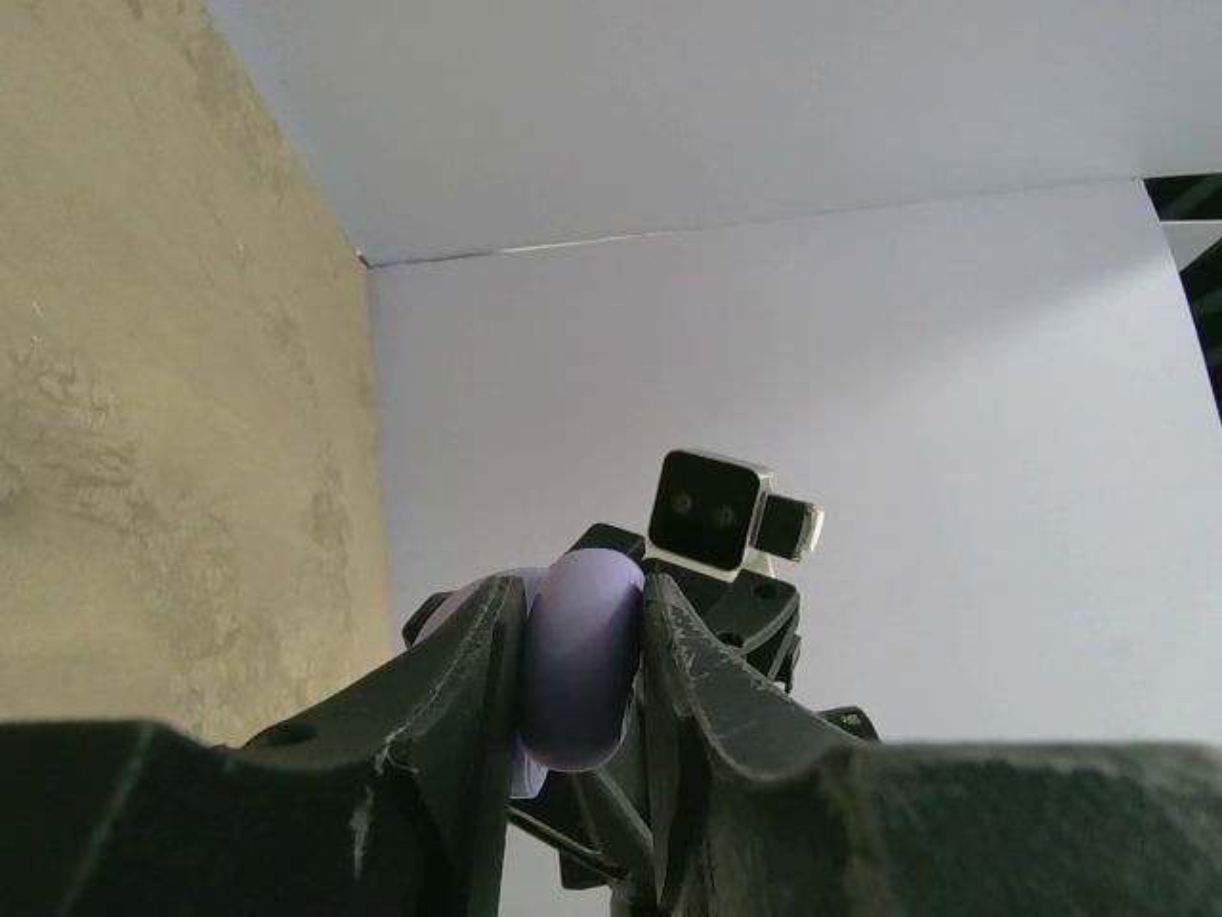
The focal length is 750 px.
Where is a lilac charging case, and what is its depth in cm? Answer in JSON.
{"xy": [579, 679], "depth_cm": 12.7}
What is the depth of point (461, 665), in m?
0.09
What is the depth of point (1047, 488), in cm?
79.0
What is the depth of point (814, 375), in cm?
81.0
